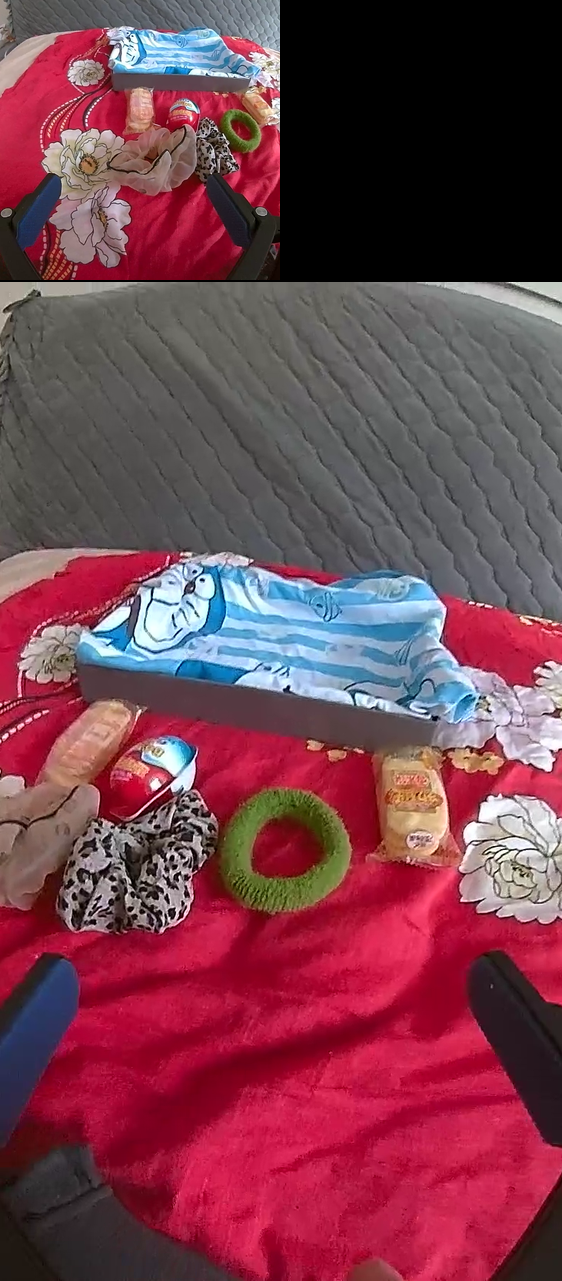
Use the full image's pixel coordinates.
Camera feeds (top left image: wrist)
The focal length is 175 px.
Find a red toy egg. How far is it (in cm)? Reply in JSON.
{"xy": [183, 113], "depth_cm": 24.3}
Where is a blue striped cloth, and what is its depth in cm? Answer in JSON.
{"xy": [180, 52], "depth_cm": 44.7}
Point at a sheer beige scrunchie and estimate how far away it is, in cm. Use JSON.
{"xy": [158, 159], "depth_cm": 17.8}
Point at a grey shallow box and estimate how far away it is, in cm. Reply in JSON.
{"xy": [180, 82], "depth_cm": 32.2}
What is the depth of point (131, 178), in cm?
17.8
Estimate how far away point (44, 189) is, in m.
0.084
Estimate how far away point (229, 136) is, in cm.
23.3
